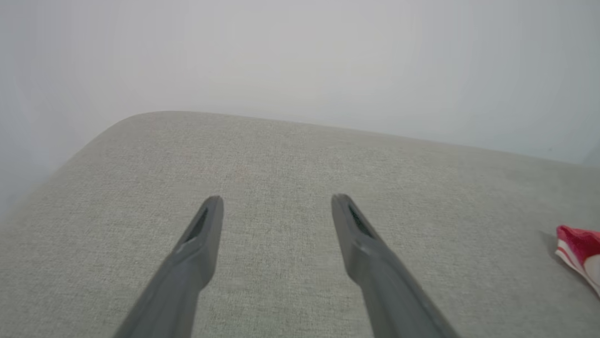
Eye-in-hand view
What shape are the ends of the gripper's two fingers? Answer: They narrow to blunt, rounded tips.
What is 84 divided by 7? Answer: 84 divided by 7 is 12.
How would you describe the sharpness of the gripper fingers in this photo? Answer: Somewhat soft and blurry.
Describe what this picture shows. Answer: Two dark gripper fingers reach over a mostly bare grey textured surface, with a pale wall behind it and a red and white item, apparently cloth, at the right edge.
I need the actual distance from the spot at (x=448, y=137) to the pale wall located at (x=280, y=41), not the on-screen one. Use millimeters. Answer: ~433 mm
